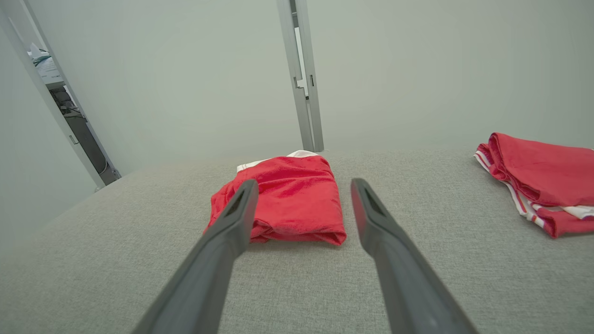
the spot at <490, 168> distance from viewpoint - 12.9 inches
the spot at <232, 219> distance from viewpoint - 3.3 inches
the spot at <529, 217> distance from viewpoint - 9.6 inches
the spot at <36, 88> distance from viewpoint - 28.8 inches
the spot at <128, 268> distance from viewpoint - 11.7 inches
the spot at <196, 231> distance from viewpoint - 13.2 inches
point-to-point distance the spot at <128, 268>–the spot at <529, 217> - 18.9 inches
